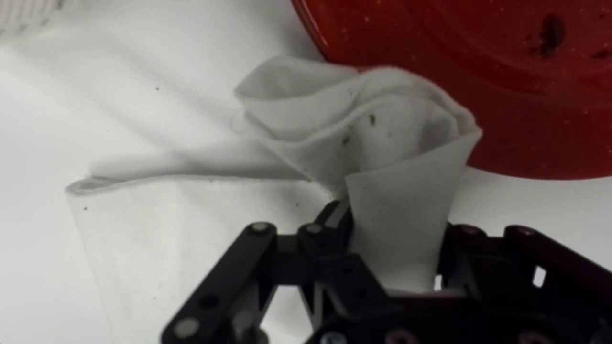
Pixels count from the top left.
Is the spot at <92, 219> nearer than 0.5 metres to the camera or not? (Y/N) Y
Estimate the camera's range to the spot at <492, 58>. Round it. Approximately 15 centimetres
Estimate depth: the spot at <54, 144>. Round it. Approximately 19 centimetres
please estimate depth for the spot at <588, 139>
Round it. Approximately 16 centimetres
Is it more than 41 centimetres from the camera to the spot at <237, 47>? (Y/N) N
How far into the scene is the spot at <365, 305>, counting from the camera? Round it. Approximately 8 centimetres
